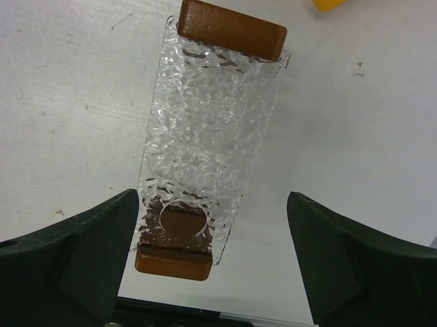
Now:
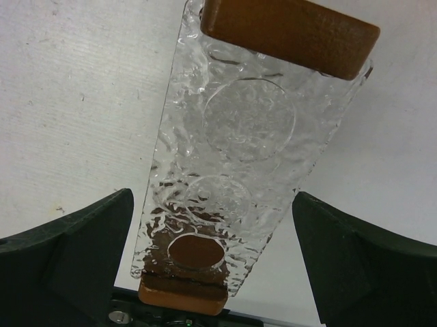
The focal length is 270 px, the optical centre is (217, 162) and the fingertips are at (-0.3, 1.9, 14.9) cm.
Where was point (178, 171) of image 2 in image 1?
[165, 142]
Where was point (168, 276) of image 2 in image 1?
[161, 246]
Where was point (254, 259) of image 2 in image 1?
[231, 221]
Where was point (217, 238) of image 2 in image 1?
[199, 203]
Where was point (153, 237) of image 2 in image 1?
[148, 205]
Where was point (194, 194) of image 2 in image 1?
[178, 163]
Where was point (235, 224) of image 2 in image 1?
[211, 189]
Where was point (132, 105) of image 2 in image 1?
[127, 111]
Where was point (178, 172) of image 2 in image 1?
[166, 142]
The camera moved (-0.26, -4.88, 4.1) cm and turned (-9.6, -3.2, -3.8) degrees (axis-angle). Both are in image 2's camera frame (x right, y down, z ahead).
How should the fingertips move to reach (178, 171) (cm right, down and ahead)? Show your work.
Match in image 1: (165, 142)
Lens distortion: small
Without the rotation = (165, 142) rotated by (9.6, 3.2, 3.8) degrees = (182, 93)
Disparity in y = 93 − 171 = -78 px
Pixels from centre = 93 − 162 = -69 px
Depth = (focal length × move down − pixels from centre × move ahead) / disparity = (270 × (-4.88) − (-69) × 4.1) / (-78) = (-1317.6 − (-282.9)) / (-78) = -1034.7 / (-78) = 13.3 cm
Right of the camera = (x − centre x) × depth / focal length = (178 − 217) × 13.3 / 270 = -1.9 cm
Down from the camera = (y − centre y) × depth / focal length = (171 − 162) × 13.3 / 270 = 0.4 cm
From the fingertips = (right, down, depth) − fingertips = (-1.9, 0.4, 13.3) − (-0.3, 1.9, 14.9) = (-1.6, -1.5, -1.6) cm
If I closed now, would that point be between the fingertips? no
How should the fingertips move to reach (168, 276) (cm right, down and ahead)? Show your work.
Match in image 1: (161, 246)
Lens distortion: small
Without the rotation = (161, 246) rotated by (9.6, 3.2, 3.8) degrees = (175, 195)
Disparity in y = 195 − 276 = -81 px
Pixels from centre = 195 − 162 = 33 px
Depth = (focal length × move down − pixels from centre × move ahead) / disparity = (270 × (-4.88) − 33 × 4.1) / (-81) = (-1317.6 − 135.3) / (-81) = -1452.9 / (-81) = 17.9 cm
Right of the camera = (x − centre x) × depth / focal length = (168 − 217) × 17.9 / 270 = -3.2 cm
Down from the camera = (y − centre y) × depth / focal length = (276 − 162) × 17.9 / 270 = 7.6 cm
From the fingertips = (right, down, depth) − fingertips = (-3.2, 7.6, 17.9) − (-0.3, 1.9, 14.9) = (-2.9, 5.7, 3.0) cm
If I closed now, would that point be between the fingertips? no
